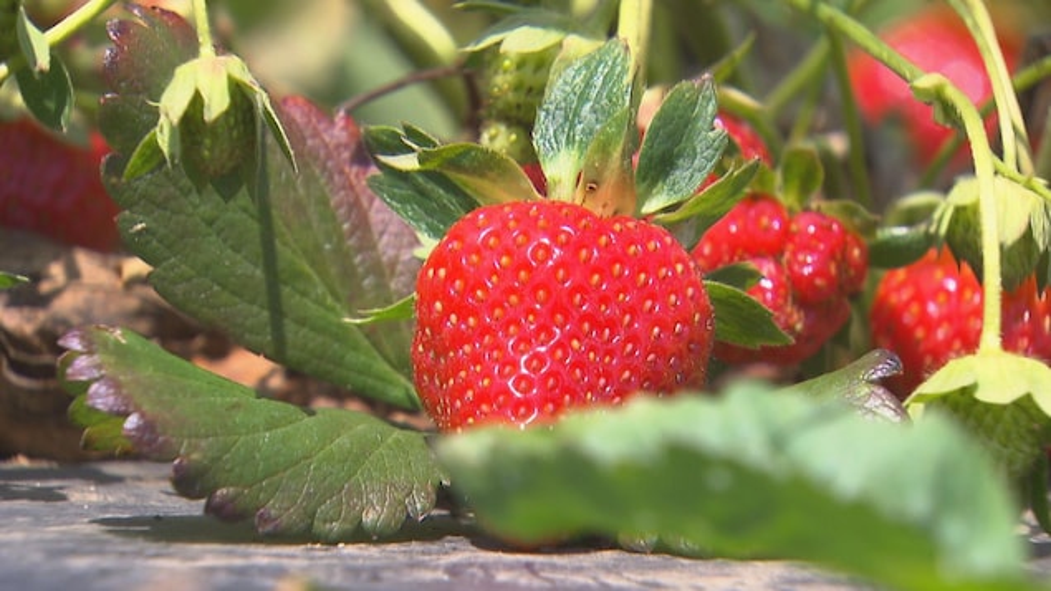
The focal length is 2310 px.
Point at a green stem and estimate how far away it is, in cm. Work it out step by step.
Position in the image: (983, 201)
Opposite edges: (940, 75), (1000, 350)
Size in pixels = sqrt((1000 - 940)^2 + (350 - 75)^2) = 281 px
Actual size: about 3.6 cm
Distance from the camera = focal length * actual size / size in pixels = 2310 * 3.6 / 281 = 29.6 cm
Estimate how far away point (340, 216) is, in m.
0.320
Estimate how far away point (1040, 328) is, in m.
0.326
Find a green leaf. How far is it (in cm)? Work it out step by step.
Position in the image: (257, 444)
Opposite edges: (68, 368), (426, 514)
Size in pixels = sqrt((426 - 68)^2 + (514 - 368)^2) = 387 px
Actual size: about 4.6 cm
Distance from the camera = focal length * actual size / size in pixels = 2310 * 4.6 / 387 = 27.5 cm
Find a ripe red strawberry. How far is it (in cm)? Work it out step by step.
Position in the image: (555, 315)
Opposite edges: (416, 331), (707, 298)
Size in pixels = sqrt((707 - 416)^2 + (331 - 298)^2) = 293 px
Actual size: about 3.5 cm
Distance from the camera = focal length * actual size / size in pixels = 2310 * 3.5 / 293 = 27.6 cm
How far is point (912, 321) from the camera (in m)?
0.340
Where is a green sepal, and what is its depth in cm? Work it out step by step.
Position in the image: (580, 113)
Opposite edges: (548, 196), (614, 40)
Size in pixels = sqrt((614 - 548)^2 + (196 - 40)^2) = 169 px
Actual size: about 2.1 cm
Distance from the camera = focal length * actual size / size in pixels = 2310 * 2.1 / 169 = 28.7 cm
